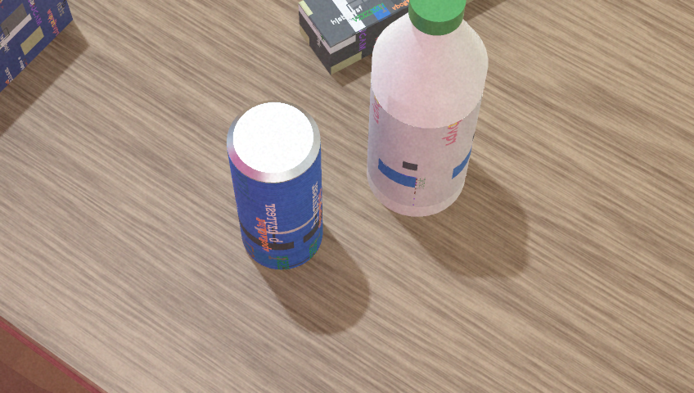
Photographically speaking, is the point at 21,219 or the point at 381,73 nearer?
the point at 381,73

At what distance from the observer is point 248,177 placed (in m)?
0.695

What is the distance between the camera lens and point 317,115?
86.1 cm

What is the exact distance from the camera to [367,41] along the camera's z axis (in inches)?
34.03

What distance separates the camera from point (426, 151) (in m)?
0.746

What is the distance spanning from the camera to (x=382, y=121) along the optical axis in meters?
0.739

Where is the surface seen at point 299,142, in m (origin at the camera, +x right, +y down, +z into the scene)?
(-0.027, -0.030, 0.700)

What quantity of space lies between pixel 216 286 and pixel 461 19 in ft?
0.829

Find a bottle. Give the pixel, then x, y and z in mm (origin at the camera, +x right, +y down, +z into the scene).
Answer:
(424, 107), at (43, -50, 701)

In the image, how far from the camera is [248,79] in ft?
2.866

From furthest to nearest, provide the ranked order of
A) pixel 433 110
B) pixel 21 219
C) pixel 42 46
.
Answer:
pixel 42 46 > pixel 21 219 > pixel 433 110

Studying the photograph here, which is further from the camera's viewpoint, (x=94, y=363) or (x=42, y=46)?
(x=42, y=46)

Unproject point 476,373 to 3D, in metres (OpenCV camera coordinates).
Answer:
(0.081, 0.111, 0.781)

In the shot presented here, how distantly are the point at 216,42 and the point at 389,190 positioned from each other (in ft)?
0.586

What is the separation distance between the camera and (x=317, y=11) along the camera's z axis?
85.4 cm

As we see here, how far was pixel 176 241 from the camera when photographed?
32.25 inches

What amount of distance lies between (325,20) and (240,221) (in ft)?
0.532

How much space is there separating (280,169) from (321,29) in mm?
185
